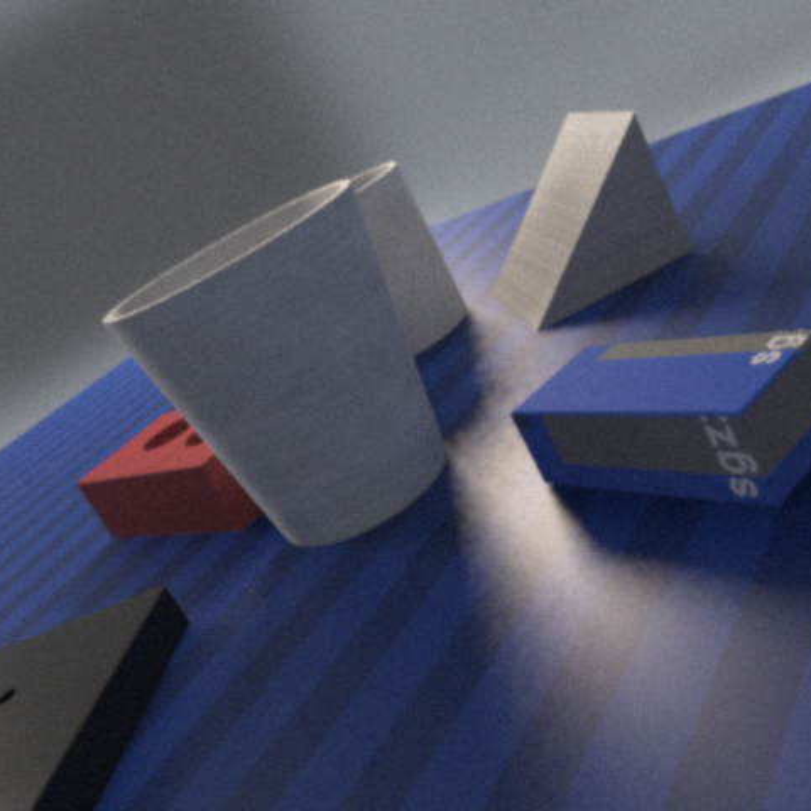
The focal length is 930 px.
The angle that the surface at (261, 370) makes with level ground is 82 deg.
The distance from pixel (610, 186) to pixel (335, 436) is 0.166 metres.
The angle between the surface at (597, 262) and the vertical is 0 deg.
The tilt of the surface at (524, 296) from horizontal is 41 deg.
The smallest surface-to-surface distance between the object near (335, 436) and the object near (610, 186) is 0.075 metres.
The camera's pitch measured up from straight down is 72 deg.
